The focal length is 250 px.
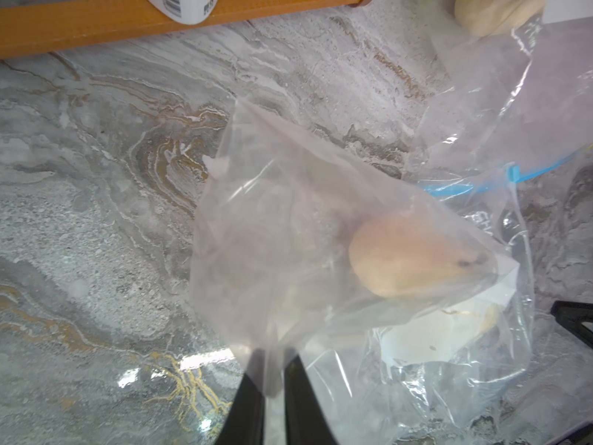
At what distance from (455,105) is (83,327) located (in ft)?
1.305

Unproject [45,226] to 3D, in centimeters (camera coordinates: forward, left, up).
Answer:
(15.1, 16.6, -0.2)

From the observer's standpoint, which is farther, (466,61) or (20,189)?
(466,61)

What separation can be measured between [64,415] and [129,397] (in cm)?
4.0

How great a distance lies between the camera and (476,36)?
0.977ft

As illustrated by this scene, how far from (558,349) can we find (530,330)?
77mm

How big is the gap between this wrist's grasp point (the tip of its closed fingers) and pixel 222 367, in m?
0.138

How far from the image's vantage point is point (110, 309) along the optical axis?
0.169 m

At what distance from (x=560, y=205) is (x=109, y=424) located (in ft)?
1.870

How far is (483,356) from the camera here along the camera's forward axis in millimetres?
339

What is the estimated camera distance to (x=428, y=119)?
0.277 m

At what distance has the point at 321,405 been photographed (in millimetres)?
249

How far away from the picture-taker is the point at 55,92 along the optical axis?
149mm

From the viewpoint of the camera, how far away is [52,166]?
151mm

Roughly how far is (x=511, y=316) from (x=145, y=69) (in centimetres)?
48.4

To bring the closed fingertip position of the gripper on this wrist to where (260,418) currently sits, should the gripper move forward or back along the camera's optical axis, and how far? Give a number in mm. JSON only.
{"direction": "back", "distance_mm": 29}

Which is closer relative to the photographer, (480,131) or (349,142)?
(349,142)

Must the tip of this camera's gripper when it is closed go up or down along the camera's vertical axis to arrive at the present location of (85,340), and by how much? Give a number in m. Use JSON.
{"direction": "down", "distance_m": 0.029}

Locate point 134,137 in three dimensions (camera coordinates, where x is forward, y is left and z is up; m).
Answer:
(0.169, 0.117, 0.057)

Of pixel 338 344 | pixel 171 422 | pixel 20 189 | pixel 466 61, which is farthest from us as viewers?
pixel 466 61

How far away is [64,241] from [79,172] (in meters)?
0.045

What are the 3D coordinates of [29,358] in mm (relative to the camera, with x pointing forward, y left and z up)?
(152, 178, -85)

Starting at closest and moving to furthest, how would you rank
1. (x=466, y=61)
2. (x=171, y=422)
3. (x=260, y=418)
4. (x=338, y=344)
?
(x=260, y=418) → (x=171, y=422) → (x=338, y=344) → (x=466, y=61)

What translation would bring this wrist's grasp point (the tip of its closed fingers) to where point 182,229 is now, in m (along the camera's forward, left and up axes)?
(0.090, 0.080, 0.044)

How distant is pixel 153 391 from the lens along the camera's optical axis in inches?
7.27

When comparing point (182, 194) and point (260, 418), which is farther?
point (182, 194)

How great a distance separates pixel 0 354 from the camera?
0.479 feet
